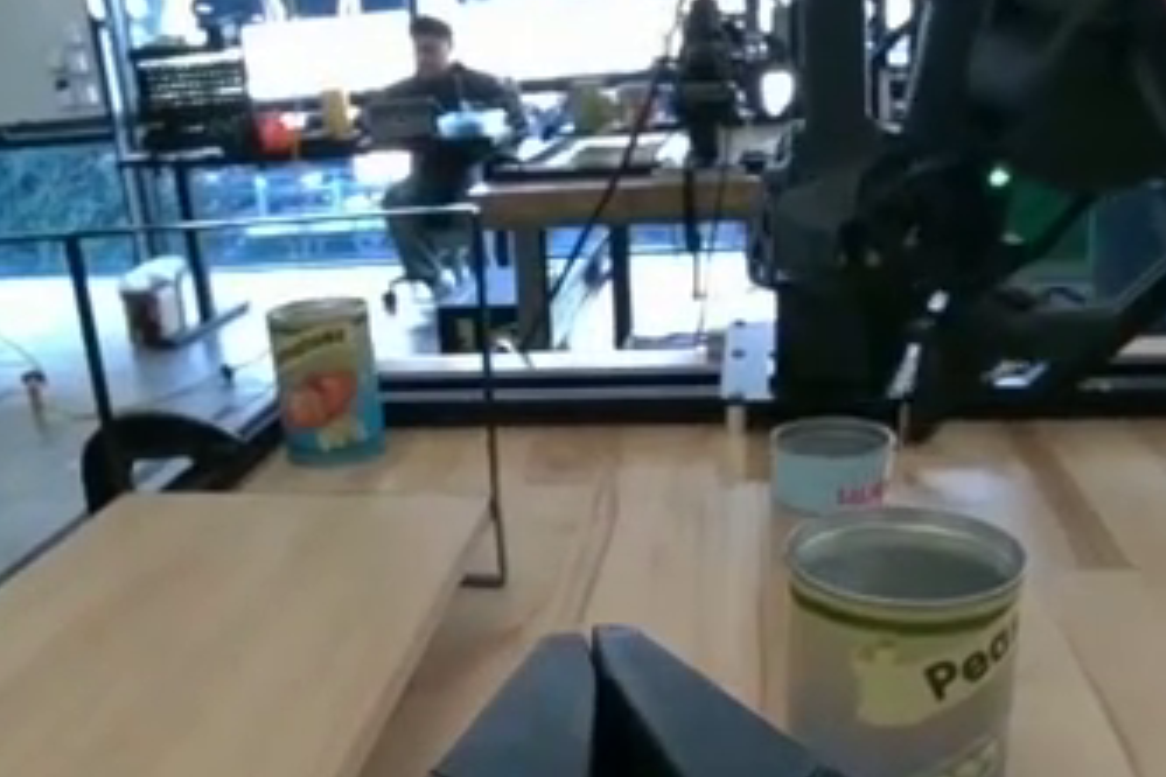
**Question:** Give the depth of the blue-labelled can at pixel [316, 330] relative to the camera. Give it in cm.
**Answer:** Roughly 69.9 cm

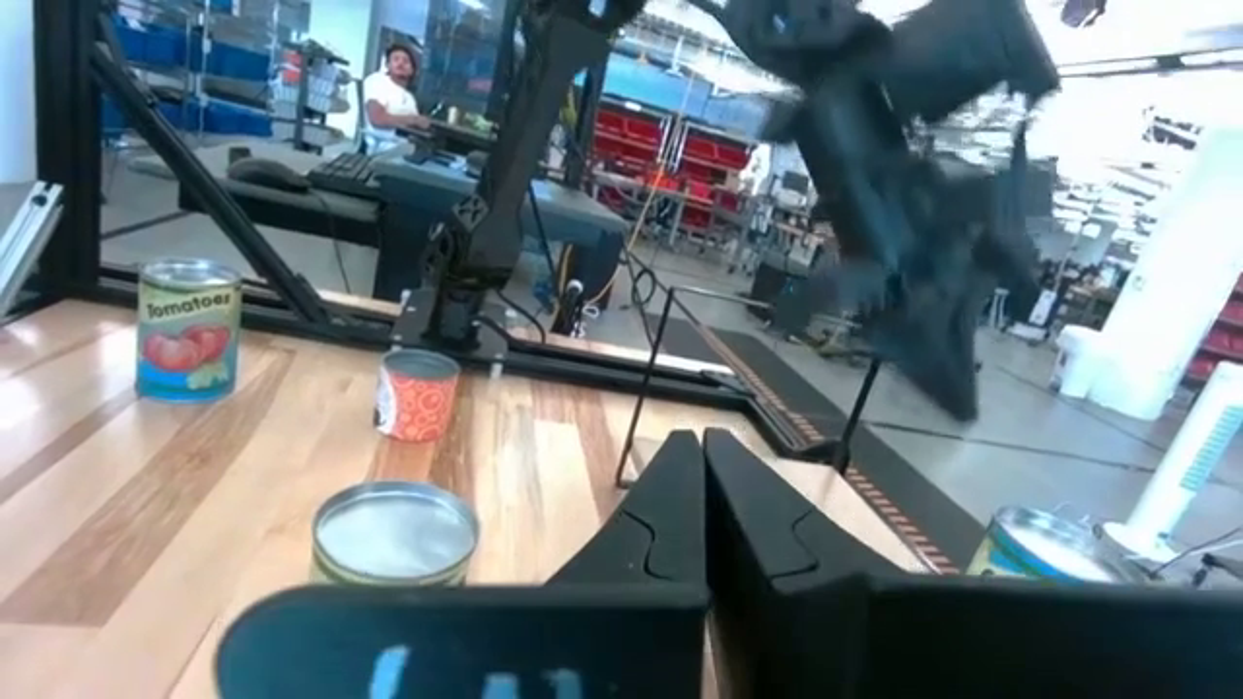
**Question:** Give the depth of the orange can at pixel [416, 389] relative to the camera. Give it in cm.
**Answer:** Roughly 51.4 cm

